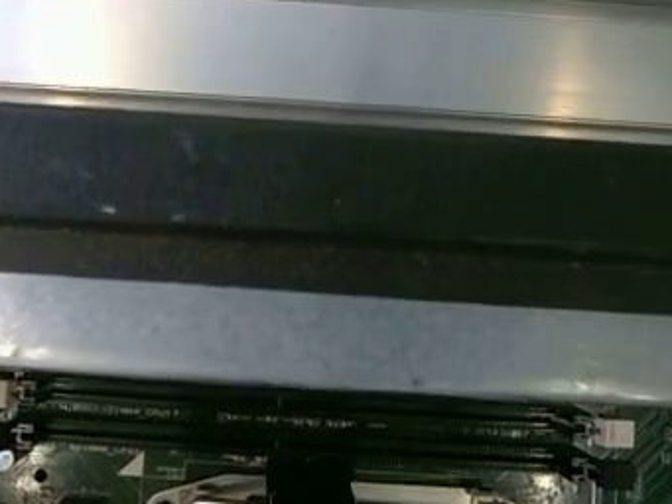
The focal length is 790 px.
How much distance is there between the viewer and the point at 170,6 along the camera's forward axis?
228 mm

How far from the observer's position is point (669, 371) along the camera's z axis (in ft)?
0.191

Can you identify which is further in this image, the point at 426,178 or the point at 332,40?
the point at 332,40

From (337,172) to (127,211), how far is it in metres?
0.015

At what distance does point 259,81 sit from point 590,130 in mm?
100

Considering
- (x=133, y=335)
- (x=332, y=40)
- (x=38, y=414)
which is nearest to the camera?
(x=133, y=335)

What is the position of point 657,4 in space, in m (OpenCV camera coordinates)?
(0.099, -0.077, 0.246)

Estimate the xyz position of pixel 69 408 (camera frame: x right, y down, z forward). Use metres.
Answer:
(-0.068, 0.040, 0.196)

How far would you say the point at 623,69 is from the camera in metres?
0.242

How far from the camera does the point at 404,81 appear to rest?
235 millimetres

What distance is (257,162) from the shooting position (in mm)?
54

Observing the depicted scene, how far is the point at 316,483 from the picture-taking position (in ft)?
0.465

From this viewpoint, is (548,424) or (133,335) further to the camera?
(548,424)

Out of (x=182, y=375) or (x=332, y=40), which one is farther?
(x=332, y=40)

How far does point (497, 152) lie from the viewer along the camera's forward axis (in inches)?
2.21

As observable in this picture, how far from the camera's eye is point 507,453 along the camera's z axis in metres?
0.208

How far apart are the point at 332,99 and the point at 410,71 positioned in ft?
0.084

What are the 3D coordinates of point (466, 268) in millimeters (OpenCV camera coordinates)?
(9, 1, 57)

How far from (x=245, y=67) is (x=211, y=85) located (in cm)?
1.1

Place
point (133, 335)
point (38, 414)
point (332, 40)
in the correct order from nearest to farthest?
point (133, 335), point (38, 414), point (332, 40)

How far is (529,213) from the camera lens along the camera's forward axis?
5.6cm
